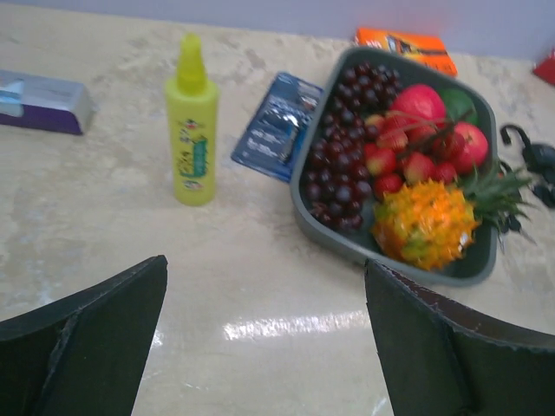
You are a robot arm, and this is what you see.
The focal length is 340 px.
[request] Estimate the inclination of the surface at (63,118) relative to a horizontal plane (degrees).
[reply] about 85°
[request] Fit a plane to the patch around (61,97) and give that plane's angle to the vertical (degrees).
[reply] about 89°
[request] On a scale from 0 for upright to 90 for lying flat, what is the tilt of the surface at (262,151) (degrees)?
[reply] about 88°
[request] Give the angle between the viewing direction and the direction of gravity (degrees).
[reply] about 30°
